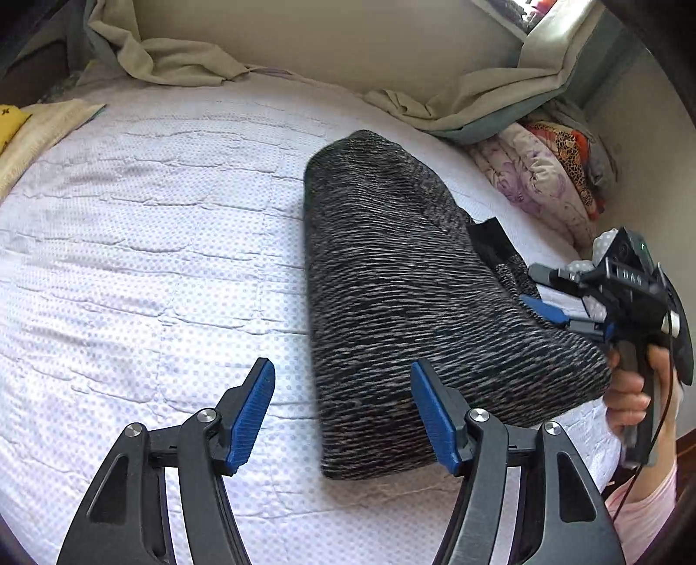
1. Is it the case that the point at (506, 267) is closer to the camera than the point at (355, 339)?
No
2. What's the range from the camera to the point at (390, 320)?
15.3 centimetres
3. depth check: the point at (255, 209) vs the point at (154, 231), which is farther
The point at (255, 209)
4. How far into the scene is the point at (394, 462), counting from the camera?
12.7 centimetres
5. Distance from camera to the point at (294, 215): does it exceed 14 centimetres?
Yes
